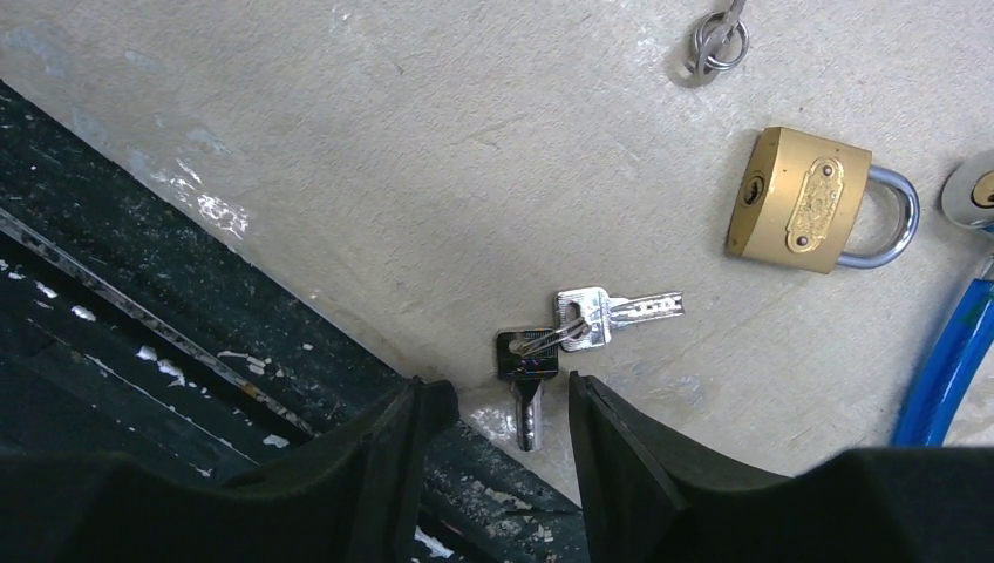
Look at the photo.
How far the fingers are from the brass padlock?
Approximately 103 millimeters.
How far is the small silvery metal key at column 608, row 313 in front of your fingers, counting only the direction they point?
That'd be 16 millimeters.
What left-right shift would put the TCP in line with the small silvery metal key at column 608, row 313?
It comes to 33 millimeters to the right.
